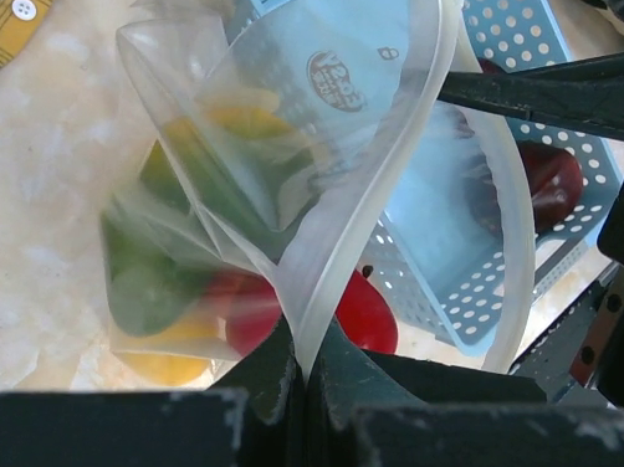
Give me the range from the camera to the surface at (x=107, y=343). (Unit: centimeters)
It's roughly 31.8 cm from the lens.
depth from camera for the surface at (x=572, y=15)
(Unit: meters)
It's about 0.490 m away.
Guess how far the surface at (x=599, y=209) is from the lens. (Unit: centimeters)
It's 40.0 cm away.
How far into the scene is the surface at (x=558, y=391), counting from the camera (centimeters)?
I'd estimate 47.7 cm.
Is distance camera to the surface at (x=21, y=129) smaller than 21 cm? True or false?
False
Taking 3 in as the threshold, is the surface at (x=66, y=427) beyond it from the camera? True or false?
False
